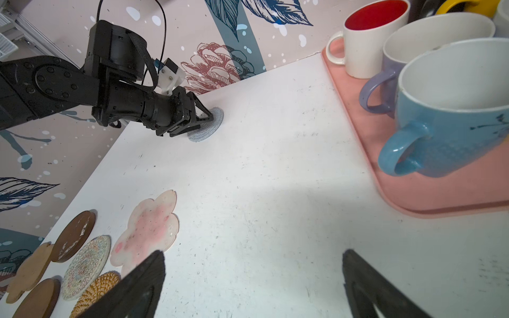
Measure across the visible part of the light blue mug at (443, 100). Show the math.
Real size ≈ 11.5 cm
Endpoints: (443, 45), (443, 175)
Apparent size = 175 − 45 = 130 px
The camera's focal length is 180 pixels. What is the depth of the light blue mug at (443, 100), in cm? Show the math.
Depth = focal length × real size ÷ apparent size = 180 × 11.5 ÷ 130 = 15.9 cm
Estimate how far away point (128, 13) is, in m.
0.479
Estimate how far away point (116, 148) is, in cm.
63.2
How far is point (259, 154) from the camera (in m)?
0.325
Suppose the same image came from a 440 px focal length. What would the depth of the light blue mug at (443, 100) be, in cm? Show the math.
Depth = focal length × real size ÷ apparent size = 440 × 11.5 ÷ 130 = 38.9 cm
